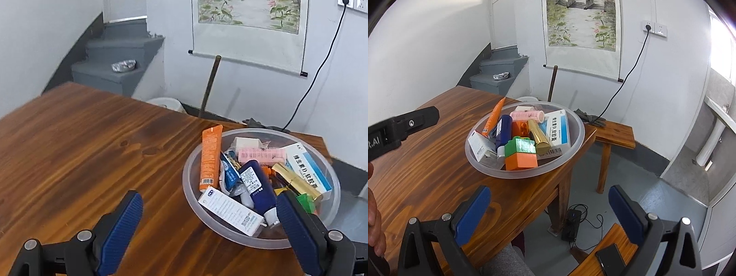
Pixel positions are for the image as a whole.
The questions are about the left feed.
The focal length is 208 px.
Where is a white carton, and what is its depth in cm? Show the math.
Location: (230, 211)
Endpoints: (225, 222), (238, 202)
Size in the image = √((238 − 225)² + (222 − 202)²) = 24 px
Actual size ≈ 2.5 cm
Distance from the camera = focal length × actual size ÷ size in the image = 208 × 2.5 ÷ 24 = 21.7 cm
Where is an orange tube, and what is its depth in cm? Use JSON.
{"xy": [210, 160], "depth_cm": 28.5}
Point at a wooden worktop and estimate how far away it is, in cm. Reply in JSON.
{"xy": [52, 169], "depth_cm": 31.2}
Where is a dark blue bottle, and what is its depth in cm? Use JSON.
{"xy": [257, 184], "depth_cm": 23.2}
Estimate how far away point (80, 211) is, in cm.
24.8
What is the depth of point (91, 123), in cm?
44.4
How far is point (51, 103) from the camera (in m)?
0.56
